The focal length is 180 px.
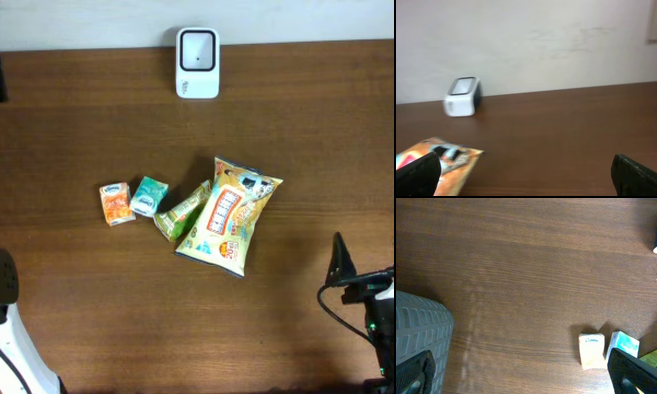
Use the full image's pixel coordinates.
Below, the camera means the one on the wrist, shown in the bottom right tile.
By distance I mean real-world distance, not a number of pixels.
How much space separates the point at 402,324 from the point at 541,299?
289 mm

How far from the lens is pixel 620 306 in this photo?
427mm

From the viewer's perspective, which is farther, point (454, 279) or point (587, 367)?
point (454, 279)

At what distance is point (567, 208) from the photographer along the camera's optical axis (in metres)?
0.45

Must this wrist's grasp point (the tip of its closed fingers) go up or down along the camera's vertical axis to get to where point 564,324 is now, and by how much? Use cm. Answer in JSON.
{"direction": "down", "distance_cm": 3.6}

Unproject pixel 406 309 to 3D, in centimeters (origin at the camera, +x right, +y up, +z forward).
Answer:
(-16.0, -1.8, 23.0)

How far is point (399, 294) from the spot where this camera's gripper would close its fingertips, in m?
0.24

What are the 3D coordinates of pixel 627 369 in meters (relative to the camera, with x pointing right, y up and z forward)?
(0.045, -0.033, 0.079)

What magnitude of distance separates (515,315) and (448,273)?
199mm

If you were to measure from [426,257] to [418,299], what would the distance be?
7.75 inches

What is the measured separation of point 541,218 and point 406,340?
0.39 meters

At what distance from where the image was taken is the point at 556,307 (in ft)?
1.40

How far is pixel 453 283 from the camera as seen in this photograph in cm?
43.5

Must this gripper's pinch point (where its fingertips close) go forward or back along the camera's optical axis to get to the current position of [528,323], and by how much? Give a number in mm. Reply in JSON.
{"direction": "forward", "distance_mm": 331}

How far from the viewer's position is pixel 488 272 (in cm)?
43.7

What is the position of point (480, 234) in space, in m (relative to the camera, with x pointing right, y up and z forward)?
(-0.117, 0.155, 0.445)

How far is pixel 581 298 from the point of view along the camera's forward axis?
0.43m

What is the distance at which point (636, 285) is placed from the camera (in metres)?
0.43

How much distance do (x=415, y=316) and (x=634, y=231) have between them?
0.51m

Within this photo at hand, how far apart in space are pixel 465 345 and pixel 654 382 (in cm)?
41.7

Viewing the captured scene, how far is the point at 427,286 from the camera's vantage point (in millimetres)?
435

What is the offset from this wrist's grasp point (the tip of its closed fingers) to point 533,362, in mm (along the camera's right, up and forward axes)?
(19, -123, 323)

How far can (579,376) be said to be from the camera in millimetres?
414

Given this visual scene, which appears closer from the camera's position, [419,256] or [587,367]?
[587,367]
